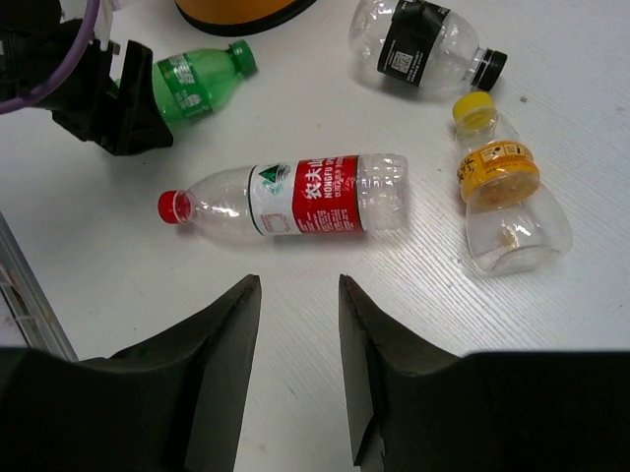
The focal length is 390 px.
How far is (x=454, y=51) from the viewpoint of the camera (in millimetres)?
322

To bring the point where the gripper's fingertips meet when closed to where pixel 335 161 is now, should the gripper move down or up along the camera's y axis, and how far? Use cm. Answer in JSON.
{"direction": "up", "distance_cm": 8.0}

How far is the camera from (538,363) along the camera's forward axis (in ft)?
0.109

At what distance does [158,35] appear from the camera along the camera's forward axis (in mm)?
486

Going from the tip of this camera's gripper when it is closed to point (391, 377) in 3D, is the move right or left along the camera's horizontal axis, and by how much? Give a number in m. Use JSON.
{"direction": "right", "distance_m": 0.018}

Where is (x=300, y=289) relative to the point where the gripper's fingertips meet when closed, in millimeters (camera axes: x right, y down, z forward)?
(-7, 26, 198)

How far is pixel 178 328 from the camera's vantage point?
0.093 m

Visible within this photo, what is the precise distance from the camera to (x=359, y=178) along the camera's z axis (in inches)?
11.53

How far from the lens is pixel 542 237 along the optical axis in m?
0.259

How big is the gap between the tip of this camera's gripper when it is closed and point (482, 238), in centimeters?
19.0

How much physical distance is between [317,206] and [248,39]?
0.862 ft

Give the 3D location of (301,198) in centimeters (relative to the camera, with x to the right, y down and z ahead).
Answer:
(-1.1, -3.4, 30.4)

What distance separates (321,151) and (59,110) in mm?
241

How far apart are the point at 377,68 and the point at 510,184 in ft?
0.539

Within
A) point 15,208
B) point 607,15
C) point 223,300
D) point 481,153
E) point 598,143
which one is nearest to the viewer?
point 223,300

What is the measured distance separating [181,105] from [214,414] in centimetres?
38.0

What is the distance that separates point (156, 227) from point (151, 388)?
0.388 m

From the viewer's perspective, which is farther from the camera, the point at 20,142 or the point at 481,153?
the point at 20,142

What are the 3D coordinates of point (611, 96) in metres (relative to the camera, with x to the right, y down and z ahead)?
(0.249, -0.122, 0.320)

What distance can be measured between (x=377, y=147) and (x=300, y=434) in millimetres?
263

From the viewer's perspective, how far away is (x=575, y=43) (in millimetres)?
340

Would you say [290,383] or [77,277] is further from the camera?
[77,277]

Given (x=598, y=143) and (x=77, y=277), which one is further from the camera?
(x=77, y=277)

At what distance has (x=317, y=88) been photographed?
15.74 inches

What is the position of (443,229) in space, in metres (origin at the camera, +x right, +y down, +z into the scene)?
(0.109, -0.011, 0.328)

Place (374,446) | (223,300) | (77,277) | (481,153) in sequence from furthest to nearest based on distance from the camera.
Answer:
(77,277) > (481,153) > (223,300) > (374,446)

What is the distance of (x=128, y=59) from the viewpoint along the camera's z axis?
12.87 inches
